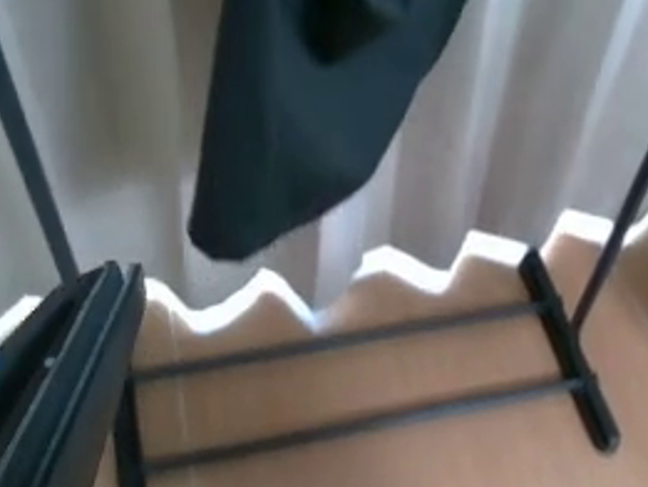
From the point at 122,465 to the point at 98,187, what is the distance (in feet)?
1.390

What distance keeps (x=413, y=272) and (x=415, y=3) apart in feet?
2.805

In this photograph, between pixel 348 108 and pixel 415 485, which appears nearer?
pixel 348 108

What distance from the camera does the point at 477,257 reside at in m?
1.575

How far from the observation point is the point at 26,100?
3.532ft

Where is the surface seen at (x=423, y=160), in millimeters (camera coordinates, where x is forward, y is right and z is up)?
(1346, 165, 135)

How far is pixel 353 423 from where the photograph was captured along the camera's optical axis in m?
1.325

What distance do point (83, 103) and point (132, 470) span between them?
549 millimetres

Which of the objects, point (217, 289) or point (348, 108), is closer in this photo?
point (348, 108)

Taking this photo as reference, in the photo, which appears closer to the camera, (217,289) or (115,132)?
(115,132)

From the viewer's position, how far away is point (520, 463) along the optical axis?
1280 millimetres

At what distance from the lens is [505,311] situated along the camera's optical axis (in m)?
1.472

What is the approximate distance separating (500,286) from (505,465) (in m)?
0.378

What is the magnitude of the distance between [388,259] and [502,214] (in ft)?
0.755

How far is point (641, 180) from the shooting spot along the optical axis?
110.3 cm

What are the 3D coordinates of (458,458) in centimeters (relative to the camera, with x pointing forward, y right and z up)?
(128.8, 21.9, -35.1)

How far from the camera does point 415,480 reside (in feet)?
4.136

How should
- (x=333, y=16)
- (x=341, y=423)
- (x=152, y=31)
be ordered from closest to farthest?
(x=333, y=16) < (x=152, y=31) < (x=341, y=423)

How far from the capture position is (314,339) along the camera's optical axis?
4.703 feet

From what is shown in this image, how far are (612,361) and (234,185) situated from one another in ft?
3.208

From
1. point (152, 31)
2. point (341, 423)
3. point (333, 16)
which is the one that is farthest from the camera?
point (341, 423)

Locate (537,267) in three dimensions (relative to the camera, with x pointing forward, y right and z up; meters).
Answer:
(1.526, 0.407, -0.046)

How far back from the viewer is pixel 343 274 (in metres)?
1.466
